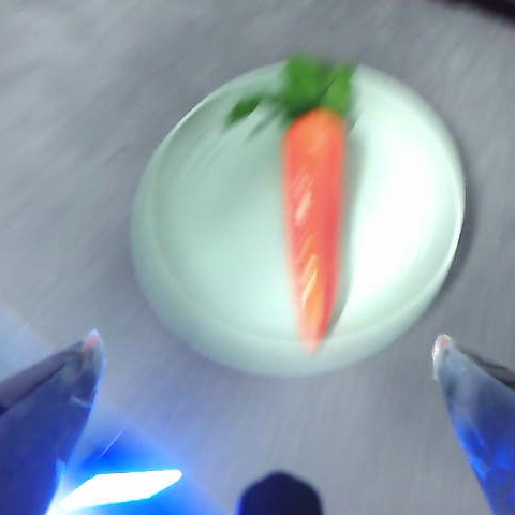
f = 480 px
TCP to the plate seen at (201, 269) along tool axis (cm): 17.7
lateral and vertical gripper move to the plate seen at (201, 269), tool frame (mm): left: 46 and down: 51
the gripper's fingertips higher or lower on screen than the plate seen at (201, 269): lower
